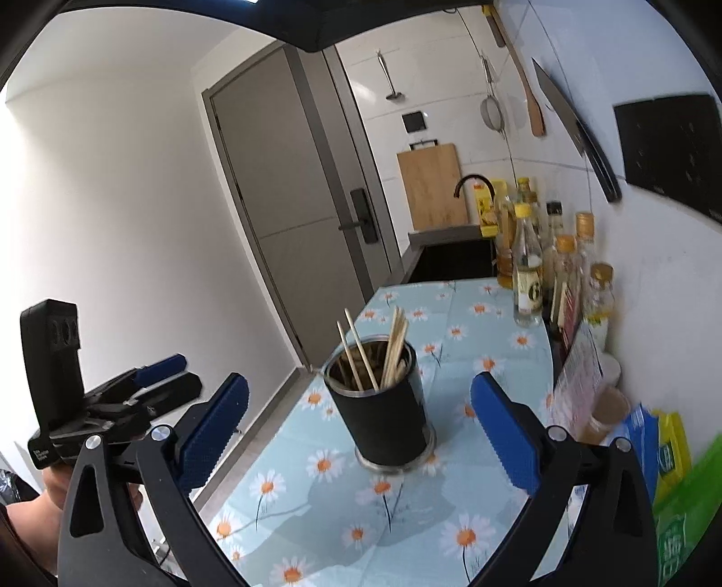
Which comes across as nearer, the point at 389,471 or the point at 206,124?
the point at 389,471

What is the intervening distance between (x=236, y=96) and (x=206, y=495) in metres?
2.349

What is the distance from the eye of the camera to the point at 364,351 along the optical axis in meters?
0.342

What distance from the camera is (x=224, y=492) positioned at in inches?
47.19

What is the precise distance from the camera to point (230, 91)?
45.82 inches

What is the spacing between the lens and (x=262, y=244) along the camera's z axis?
5.349 ft

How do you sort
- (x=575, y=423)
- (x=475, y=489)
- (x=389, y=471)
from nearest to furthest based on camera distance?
1. (x=575, y=423)
2. (x=475, y=489)
3. (x=389, y=471)

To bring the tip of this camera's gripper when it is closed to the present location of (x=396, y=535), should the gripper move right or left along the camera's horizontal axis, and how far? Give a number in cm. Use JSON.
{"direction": "right", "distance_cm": 4.4}

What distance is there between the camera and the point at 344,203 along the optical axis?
4.353 feet

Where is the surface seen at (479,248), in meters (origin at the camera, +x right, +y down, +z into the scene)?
(0.513, -0.215, 1.080)

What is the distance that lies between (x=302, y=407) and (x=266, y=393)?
1.426 metres

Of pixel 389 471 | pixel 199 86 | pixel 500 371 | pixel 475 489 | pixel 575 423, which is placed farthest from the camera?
pixel 199 86

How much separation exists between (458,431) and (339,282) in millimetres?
1280

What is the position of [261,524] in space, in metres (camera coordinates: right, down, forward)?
(-0.136, 0.315, 0.274)

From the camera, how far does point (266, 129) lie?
1246 mm

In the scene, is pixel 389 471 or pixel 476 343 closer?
pixel 389 471

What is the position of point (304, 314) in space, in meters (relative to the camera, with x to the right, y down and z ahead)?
(-0.348, 0.101, 1.798)

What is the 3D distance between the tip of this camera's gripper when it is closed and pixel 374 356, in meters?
0.227

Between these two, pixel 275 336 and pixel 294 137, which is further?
pixel 275 336

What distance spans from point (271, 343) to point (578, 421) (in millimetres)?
1844

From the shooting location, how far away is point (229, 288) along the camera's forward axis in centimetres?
154.3

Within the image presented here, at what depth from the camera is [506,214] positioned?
0.561 meters

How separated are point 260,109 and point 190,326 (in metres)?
1.242

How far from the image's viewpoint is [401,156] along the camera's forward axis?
107.4 cm

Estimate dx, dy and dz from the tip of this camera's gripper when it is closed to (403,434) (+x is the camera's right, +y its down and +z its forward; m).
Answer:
(0.051, 0.120, 0.164)

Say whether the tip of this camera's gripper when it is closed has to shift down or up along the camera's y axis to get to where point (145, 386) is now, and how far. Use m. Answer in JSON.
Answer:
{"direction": "down", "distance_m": 0.044}

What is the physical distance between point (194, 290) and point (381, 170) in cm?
114.6
